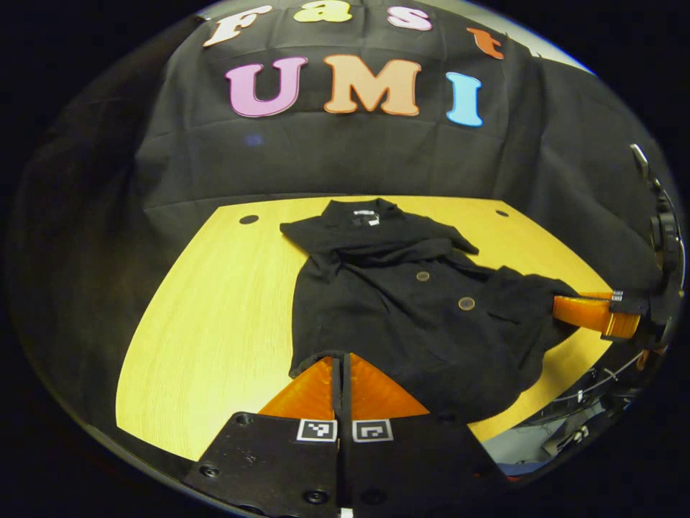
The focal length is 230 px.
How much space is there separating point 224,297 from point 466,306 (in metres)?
0.335

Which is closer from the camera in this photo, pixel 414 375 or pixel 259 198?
pixel 414 375

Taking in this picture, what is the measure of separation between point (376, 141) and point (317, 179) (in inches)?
10.30

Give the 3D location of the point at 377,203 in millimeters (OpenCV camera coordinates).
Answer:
(81, -155, 544)

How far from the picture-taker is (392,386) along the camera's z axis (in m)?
0.098

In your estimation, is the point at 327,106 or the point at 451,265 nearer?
the point at 451,265

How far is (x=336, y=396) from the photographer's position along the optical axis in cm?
9.1

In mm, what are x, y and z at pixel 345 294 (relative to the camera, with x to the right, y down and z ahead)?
(0, 54, 298)

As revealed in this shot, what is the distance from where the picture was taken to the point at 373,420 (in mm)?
65

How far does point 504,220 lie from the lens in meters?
0.557

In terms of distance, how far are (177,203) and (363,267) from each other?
806 millimetres

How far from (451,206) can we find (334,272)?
0.483 metres

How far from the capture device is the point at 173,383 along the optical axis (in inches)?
6.54

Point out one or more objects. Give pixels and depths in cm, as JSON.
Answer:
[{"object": "table", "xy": [209, 324], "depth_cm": 25.3}, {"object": "garment", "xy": [410, 309], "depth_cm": 26.7}]

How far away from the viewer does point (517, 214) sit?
0.615 meters

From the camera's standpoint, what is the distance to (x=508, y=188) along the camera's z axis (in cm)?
74.8

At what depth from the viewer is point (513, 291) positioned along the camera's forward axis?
0.271 metres

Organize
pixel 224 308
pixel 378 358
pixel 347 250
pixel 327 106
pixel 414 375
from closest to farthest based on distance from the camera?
pixel 414 375 < pixel 378 358 < pixel 224 308 < pixel 347 250 < pixel 327 106
